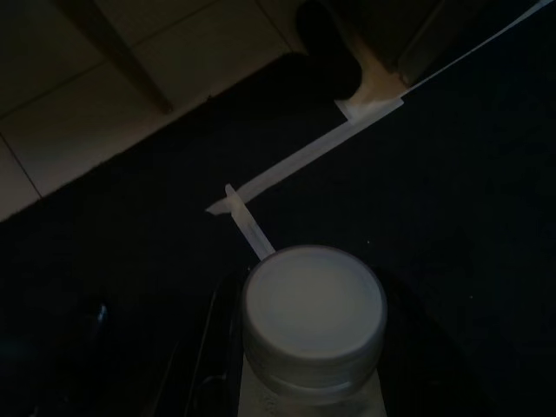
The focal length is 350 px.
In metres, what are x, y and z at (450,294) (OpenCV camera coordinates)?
(0.279, 0.143, 0.566)

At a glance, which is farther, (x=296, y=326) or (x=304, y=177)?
(x=304, y=177)

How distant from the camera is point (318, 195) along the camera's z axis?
0.575 metres

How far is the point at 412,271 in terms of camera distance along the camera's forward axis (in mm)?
567

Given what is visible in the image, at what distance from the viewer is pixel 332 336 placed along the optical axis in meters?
0.070

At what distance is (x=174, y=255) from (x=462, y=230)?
1.542ft

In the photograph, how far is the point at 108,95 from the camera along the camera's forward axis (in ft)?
1.915

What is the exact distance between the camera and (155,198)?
22.06 inches

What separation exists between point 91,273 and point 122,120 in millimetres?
248

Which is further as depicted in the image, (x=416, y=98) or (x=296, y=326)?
(x=416, y=98)

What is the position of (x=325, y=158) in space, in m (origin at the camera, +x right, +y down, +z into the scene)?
(0.080, -0.078, 0.587)

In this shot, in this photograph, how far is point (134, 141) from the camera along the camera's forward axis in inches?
22.61

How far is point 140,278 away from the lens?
0.539m

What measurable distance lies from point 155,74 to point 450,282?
23.53 inches

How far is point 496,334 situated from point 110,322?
0.598 meters

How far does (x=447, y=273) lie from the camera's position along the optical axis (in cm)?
57.1

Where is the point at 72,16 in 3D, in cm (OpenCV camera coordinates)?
(-21.6, -19.9, 37.3)

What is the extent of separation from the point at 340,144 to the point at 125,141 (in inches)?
13.88

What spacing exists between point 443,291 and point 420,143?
247 millimetres

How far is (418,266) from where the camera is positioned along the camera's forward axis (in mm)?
570
